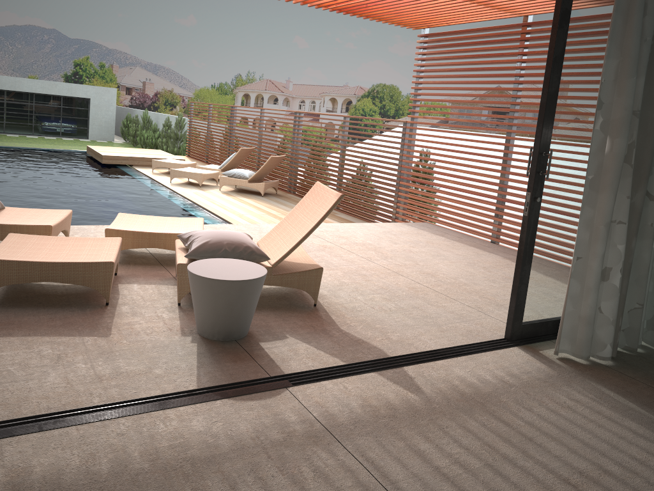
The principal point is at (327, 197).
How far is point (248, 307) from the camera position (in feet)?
10.8

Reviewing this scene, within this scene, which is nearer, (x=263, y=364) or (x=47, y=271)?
(x=263, y=364)

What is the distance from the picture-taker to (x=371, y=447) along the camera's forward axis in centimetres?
234

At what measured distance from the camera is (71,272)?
11.7ft

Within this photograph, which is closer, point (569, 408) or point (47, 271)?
point (569, 408)

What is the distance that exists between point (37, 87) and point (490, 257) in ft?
90.1

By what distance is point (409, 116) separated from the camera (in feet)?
28.3

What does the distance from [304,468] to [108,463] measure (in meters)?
0.72

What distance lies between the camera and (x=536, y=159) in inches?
140

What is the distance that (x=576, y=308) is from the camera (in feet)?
11.5

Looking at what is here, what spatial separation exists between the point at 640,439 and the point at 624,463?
0.93ft

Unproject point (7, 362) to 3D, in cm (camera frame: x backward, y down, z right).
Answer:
(-278, 81, -157)

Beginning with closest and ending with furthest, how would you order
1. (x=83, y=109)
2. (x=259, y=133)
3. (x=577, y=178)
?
1. (x=577, y=178)
2. (x=259, y=133)
3. (x=83, y=109)

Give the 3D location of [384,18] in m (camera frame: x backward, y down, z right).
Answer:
(-7.89, -2.50, 0.80)

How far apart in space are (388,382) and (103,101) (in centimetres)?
2963

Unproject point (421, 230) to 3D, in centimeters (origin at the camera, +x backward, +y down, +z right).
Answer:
(-755, 43, 126)

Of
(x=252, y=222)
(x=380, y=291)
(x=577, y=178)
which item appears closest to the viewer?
(x=577, y=178)

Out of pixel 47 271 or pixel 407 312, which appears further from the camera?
pixel 407 312

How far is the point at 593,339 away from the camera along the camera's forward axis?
354 centimetres

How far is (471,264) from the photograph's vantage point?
5.89 m

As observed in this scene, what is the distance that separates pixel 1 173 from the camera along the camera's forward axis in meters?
10.7

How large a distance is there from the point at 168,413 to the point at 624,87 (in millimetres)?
2988

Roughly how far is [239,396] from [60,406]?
2.53 feet
